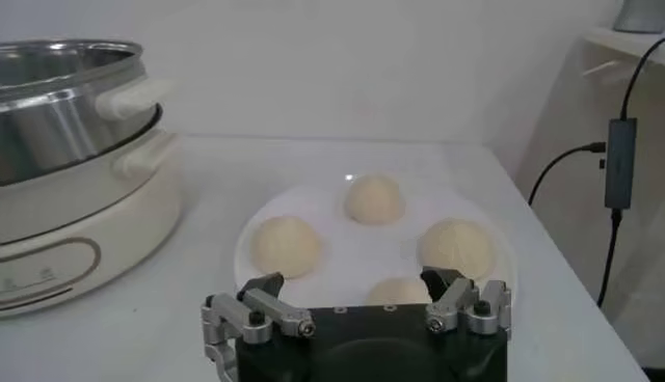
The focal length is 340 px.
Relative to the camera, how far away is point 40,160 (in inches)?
11.58

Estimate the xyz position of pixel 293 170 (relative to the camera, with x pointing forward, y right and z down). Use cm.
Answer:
(59.9, -7.3, -4.7)

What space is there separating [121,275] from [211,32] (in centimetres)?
44.5

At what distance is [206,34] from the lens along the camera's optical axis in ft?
2.008

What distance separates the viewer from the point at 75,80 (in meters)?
0.300

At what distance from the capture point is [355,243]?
42.6cm

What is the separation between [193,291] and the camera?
36.5cm

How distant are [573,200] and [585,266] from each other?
13.6 cm

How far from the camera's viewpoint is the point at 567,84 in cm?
59.9

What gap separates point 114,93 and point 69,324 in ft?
0.746

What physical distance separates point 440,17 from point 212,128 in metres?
0.487

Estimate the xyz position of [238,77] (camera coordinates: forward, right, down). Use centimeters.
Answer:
(65.3, -18.6, -23.0)

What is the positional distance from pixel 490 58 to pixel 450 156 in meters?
0.180

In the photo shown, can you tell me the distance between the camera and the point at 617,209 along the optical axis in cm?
47.1

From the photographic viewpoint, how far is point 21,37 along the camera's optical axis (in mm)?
647

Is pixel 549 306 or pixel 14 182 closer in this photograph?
pixel 14 182

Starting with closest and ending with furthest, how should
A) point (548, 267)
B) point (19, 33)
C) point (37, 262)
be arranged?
1. point (37, 262)
2. point (548, 267)
3. point (19, 33)

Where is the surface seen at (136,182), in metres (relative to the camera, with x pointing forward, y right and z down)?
(0.377, -0.220, -0.017)

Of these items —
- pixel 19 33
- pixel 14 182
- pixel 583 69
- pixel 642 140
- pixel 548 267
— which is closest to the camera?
pixel 14 182

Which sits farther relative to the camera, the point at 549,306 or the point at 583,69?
the point at 583,69

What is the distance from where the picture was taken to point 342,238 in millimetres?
433

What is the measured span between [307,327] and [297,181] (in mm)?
433
